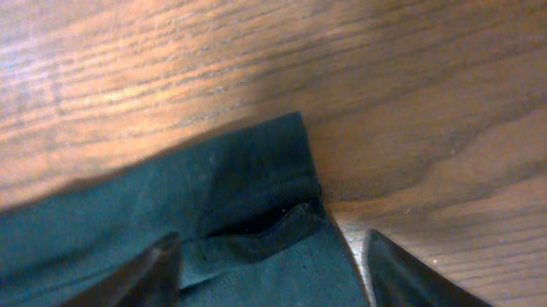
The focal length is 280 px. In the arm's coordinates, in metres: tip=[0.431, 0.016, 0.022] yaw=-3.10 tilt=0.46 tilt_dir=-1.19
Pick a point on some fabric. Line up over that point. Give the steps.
Fabric: pixel (226, 192)
Spot straight below the gripper: (282, 229)
Gap right in the image ~ -0.026 m
Gap up in the image ~ 0.016 m
Image right, in the arm's axes = (cos(yaw), sin(yaw)) = (cos(-3.10), sin(-3.10)) = (-0.999, -0.042)
Image up, in the arm's axes = (-sin(yaw), cos(yaw)) = (0.042, -0.999)
Move = gap right * image right + gap up * image up = -0.026 * (-0.999, -0.042) + 0.016 * (0.042, -0.999) = (0.027, -0.015) m
Goal = tip + move = (0.431, 0.016) + (0.027, -0.015) = (0.458, 0.001) m
Length of the move = sqrt(0.027**2 + (-0.015)**2) = 0.031 m
Lined up already (within 0.02 m)? 0.031 >= 0.02, so no
